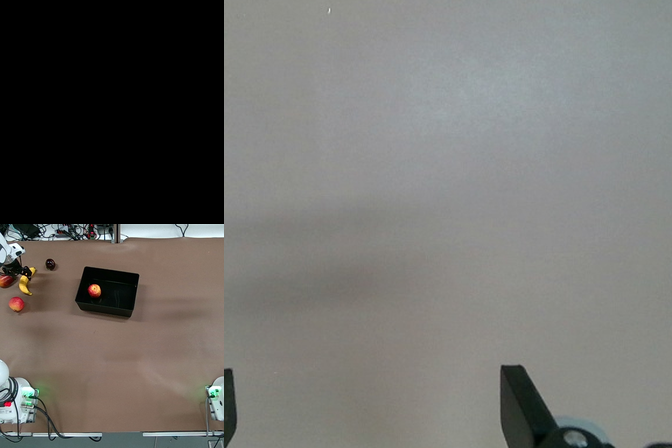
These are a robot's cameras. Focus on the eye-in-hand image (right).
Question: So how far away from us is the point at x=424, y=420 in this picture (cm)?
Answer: 67.8 centimetres

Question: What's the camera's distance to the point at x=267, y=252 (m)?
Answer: 0.618 metres

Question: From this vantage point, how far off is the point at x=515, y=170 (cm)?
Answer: 62.5 centimetres

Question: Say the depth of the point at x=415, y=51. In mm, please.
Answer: 588 millimetres

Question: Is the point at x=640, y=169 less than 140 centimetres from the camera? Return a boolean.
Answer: true

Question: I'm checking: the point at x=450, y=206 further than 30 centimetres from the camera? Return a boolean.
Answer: true

